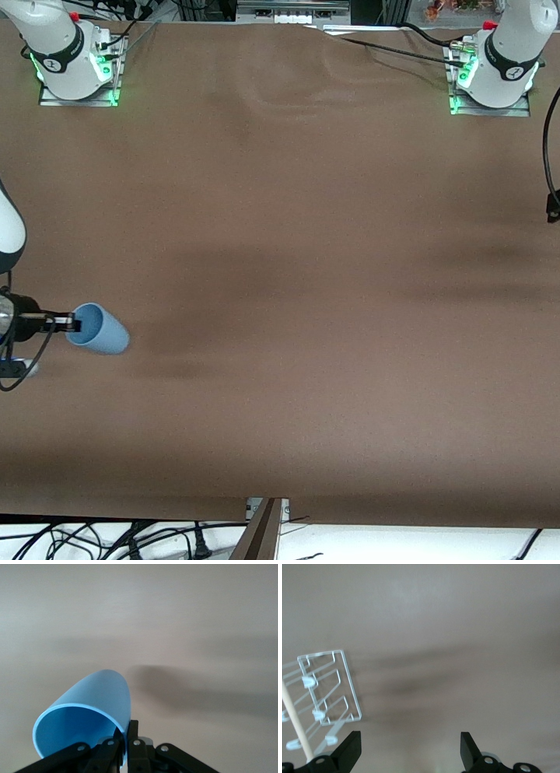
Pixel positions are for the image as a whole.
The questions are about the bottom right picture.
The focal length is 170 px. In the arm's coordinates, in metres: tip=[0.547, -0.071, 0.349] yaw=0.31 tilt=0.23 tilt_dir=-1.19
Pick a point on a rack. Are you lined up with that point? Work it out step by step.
Rack: pixel (353, 689)
Spot straight below the gripper: (416, 654)
Offset right in the image ~ -0.202 m
Offset up in the image ~ -0.106 m
Image right, in the arm's axes = (cos(yaw), sin(yaw)) = (cos(0.31), sin(0.31)) = (0.952, 0.305)
Image up, in the arm's axes = (-sin(yaw), cos(yaw)) = (-0.305, 0.952)
Move = offset right * image right + offset up * image up = -0.202 * (0.952, 0.305) + (-0.106) * (-0.305, 0.952) = (-0.160, -0.163) m
Goal = tip + move = (0.547, -0.071) + (-0.160, -0.163) = (0.387, -0.234) m
Length of the move = sqrt((-0.160)**2 + (-0.163)**2) = 0.228 m
Lined up (within 0.02 m)? 0.228 >= 0.02, so no
